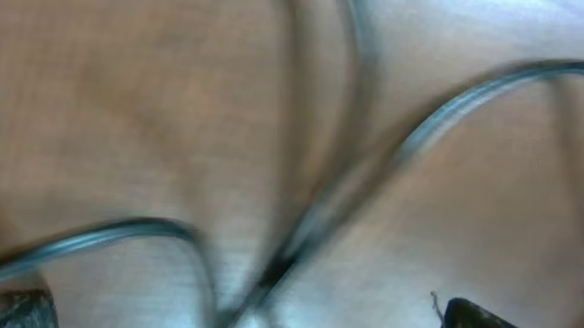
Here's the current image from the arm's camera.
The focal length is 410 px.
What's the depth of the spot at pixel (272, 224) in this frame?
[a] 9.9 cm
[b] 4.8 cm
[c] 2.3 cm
[a] 9.9 cm
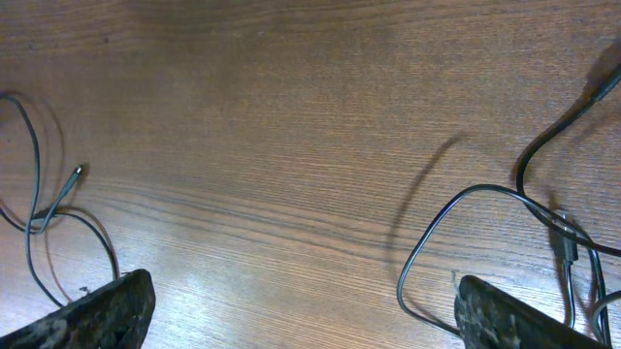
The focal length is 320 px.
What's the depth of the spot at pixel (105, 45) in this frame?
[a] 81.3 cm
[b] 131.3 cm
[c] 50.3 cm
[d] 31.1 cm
[d] 31.1 cm
